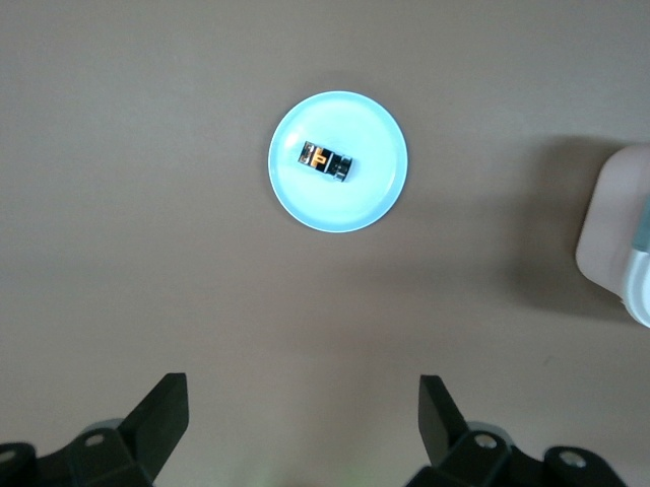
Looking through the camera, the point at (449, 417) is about 11.9 centimetres away.
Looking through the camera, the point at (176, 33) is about 50.7 centimetres away.
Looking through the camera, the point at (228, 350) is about 60.6 centimetres away.
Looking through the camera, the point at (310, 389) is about 62.1 centimetres away.
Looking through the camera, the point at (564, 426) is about 64.1 centimetres away.
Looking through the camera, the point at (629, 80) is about 52.4 centimetres away.
